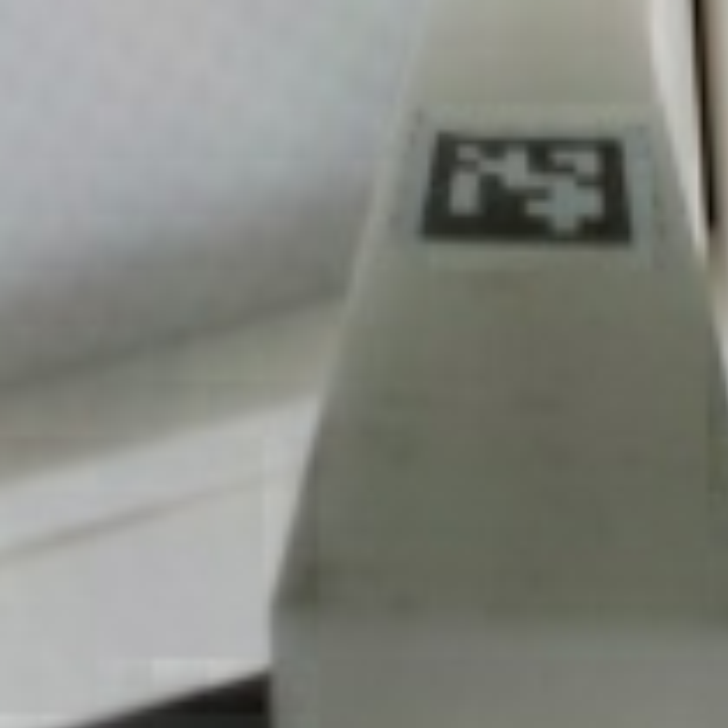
(1) What's the distance to the surface at (336, 225) from the camera position? Tell me briefly.
Solution: Estimated at 8.1in.
(2) Judging from the image, how far is the surface at (142, 419) from the surface at (176, 183)? Tell me briefly.
Solution: Close to 1.1in.
(3) How far back from the lens is the surface at (100, 142)? Tell me briefly.
Solution: Close to 8.1in.
(4) i need the depth for the surface at (128, 58)
Tell me briefly.
Solution: Looks like 8.0in.
